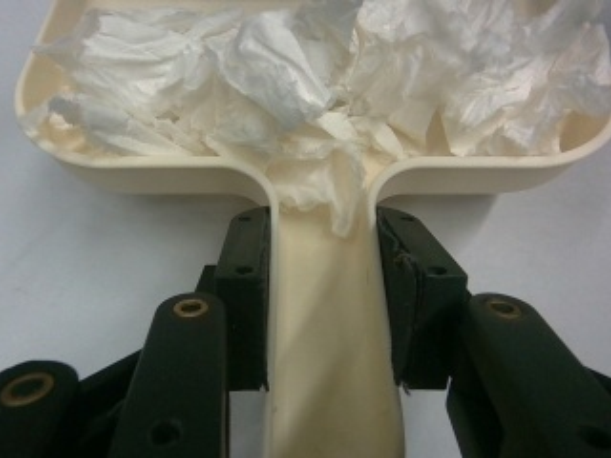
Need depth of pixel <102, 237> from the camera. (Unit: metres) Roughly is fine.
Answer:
0.15 metres.
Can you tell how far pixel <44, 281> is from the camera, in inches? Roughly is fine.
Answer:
5 inches.
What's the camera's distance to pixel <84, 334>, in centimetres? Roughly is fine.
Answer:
13 centimetres.
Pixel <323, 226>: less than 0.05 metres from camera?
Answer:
No.
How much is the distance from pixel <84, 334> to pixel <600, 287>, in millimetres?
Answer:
171 millimetres.
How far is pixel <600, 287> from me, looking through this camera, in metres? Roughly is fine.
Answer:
0.14 metres.
